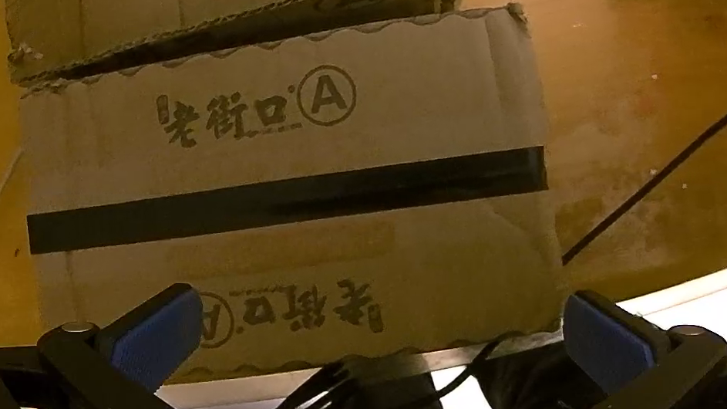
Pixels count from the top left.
Question: Compared to 7.4in, is the cardboard box near column 348, row 191 wider?
Answer: no

Question: Work out how far the cardboard box near column 348, row 191 is from the camera's viewpoint. No need to be exact.
Answer: around 9in

